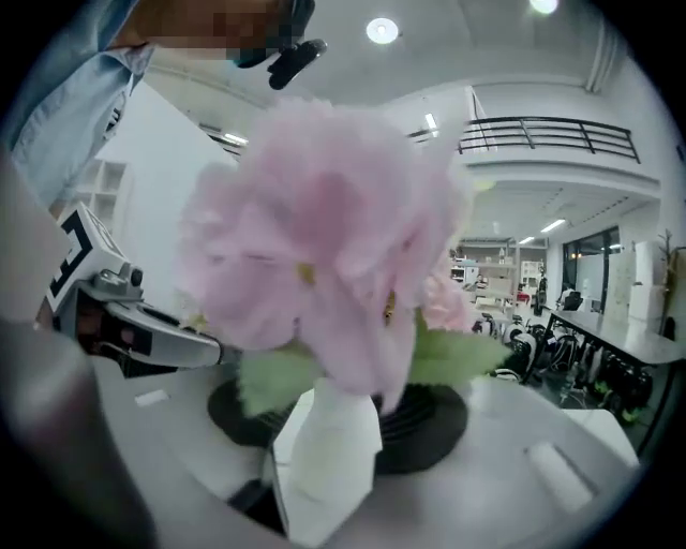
<question>the camera and pixel (468, 271) less than 2.1 meters apart?</question>
<answer>No.</answer>
<question>How far from the camera would you say pixel (474, 308) is?</question>
<answer>2.33 meters.</answer>
<question>Please estimate how far pixel (468, 271) lies from pixel (474, 308).</question>
<answer>4.05 meters.</answer>
